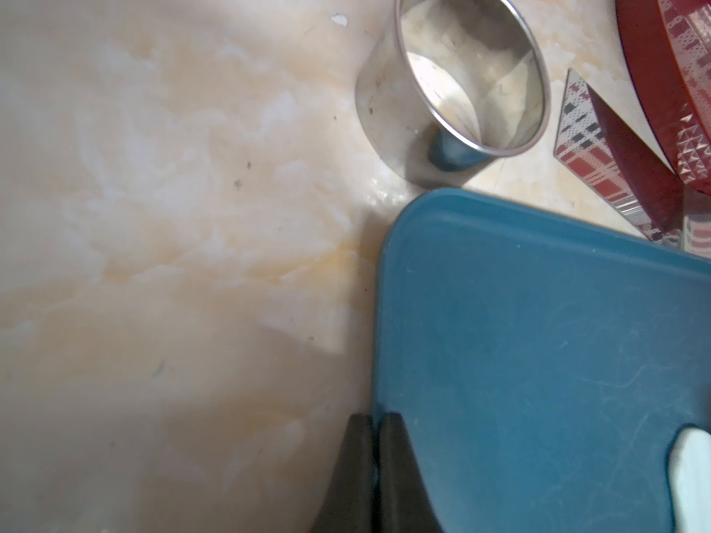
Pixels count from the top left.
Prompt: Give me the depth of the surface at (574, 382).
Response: 5.1 inches

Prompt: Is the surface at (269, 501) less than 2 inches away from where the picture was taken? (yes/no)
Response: no

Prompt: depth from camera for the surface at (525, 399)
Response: 4.7 inches

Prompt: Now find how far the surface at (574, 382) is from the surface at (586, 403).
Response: 0.4 inches

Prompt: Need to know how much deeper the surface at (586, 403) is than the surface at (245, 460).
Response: 1.6 inches

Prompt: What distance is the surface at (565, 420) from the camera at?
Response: 4.9 inches

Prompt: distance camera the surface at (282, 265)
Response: 4.0 inches

